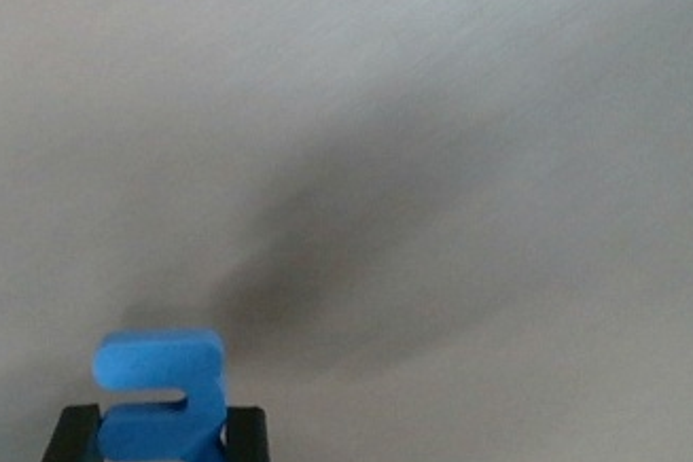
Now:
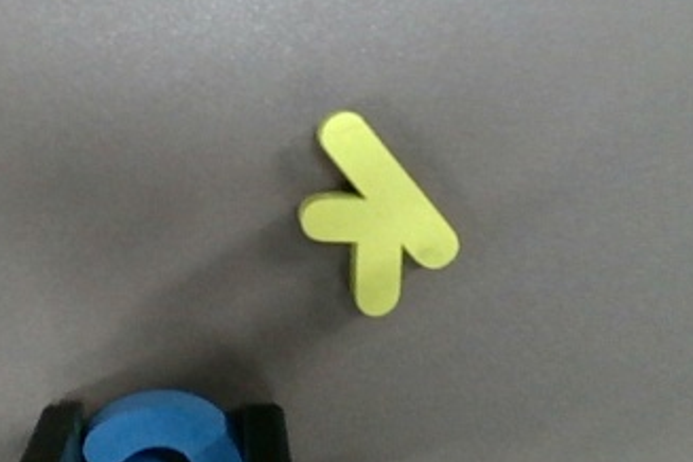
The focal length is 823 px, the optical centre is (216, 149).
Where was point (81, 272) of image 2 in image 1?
out of view
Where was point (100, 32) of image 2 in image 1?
out of view
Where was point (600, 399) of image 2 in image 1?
out of view
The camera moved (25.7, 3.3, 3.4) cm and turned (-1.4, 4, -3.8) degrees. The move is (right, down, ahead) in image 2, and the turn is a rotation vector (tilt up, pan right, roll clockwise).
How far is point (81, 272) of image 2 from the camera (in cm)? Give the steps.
Same point in image 1: out of view, so can't triangulate
Depth: about 15.2 cm
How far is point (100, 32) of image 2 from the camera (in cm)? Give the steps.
Same point in image 1: out of view, so can't triangulate
Depth: about 14.8 cm
